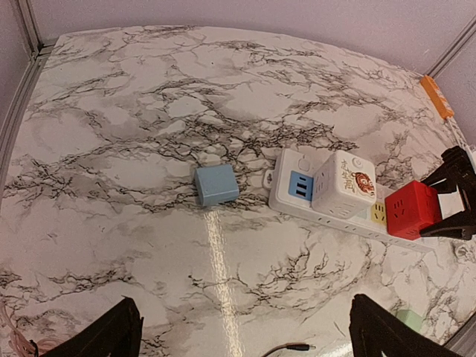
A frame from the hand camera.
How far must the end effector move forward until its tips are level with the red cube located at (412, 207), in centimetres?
16.9
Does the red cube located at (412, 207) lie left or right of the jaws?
right
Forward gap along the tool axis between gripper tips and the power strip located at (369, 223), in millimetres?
190
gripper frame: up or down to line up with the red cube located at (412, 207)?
down
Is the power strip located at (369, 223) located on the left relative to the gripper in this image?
No
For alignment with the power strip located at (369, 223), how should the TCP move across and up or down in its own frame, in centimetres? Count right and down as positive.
[16.6, 8.6]
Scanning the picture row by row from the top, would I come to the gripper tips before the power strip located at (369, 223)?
No
